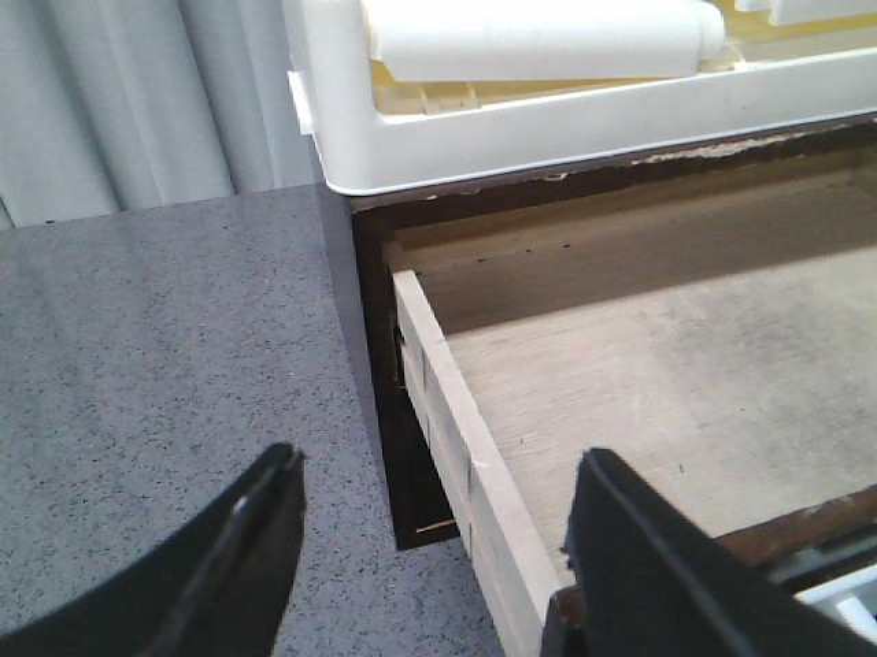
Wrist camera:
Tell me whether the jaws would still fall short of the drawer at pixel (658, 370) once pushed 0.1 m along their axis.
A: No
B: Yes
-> B
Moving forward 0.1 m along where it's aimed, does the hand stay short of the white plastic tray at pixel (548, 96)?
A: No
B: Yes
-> B
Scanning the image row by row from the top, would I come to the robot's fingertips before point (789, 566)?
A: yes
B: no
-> A
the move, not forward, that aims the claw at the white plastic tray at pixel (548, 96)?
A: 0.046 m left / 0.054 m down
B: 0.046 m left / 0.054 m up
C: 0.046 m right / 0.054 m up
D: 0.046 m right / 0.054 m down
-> C
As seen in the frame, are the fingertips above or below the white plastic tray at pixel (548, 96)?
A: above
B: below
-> B
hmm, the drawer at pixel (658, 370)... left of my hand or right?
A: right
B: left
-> A
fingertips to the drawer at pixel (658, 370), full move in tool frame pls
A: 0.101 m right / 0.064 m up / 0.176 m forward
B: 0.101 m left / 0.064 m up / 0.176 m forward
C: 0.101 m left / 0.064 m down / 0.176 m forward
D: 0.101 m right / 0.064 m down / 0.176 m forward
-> D
